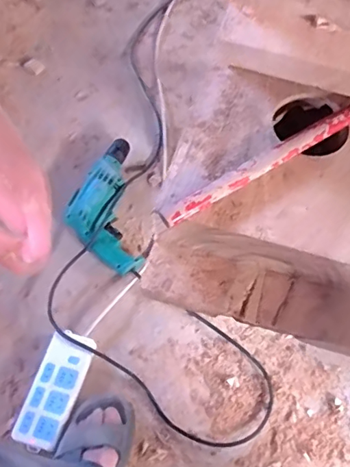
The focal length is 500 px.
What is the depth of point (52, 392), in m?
0.837
